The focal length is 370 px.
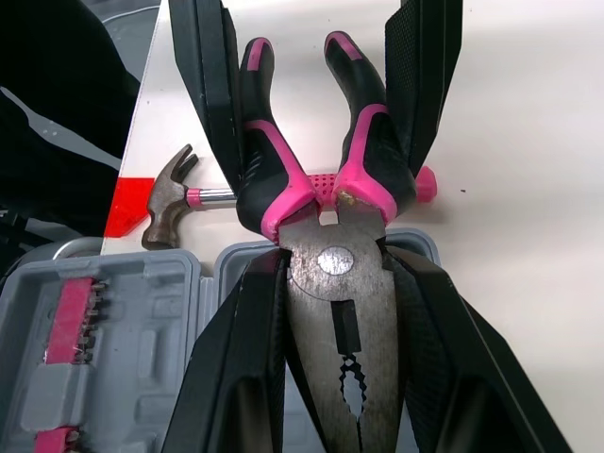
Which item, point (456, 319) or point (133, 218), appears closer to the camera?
point (456, 319)

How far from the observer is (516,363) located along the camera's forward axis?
6.1 centimetres

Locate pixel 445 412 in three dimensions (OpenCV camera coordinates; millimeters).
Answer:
(25, 32, 61)

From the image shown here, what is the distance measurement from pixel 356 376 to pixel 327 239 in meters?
0.031

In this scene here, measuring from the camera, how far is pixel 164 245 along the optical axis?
22.9 centimetres

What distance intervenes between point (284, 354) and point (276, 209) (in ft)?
0.122

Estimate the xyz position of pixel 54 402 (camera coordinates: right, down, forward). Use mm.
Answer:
(-130, 93, 190)

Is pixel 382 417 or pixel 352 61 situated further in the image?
pixel 352 61

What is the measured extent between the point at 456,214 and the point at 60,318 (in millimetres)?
239

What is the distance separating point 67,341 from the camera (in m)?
0.204

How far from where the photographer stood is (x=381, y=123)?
4.36 inches

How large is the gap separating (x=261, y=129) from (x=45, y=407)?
192 mm

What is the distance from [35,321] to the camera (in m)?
0.219

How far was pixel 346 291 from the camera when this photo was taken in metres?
0.081

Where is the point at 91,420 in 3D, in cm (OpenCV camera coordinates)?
(-11.0, 10.2, 19.0)

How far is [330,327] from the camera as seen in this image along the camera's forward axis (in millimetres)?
77

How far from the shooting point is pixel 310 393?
75mm

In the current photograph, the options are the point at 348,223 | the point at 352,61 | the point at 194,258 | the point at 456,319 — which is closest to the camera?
the point at 456,319

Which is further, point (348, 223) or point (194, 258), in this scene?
point (194, 258)

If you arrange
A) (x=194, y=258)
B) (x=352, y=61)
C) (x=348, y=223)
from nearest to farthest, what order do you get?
(x=348, y=223) < (x=352, y=61) < (x=194, y=258)

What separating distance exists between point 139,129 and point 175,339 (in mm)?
171

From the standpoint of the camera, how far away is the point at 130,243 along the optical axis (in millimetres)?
237
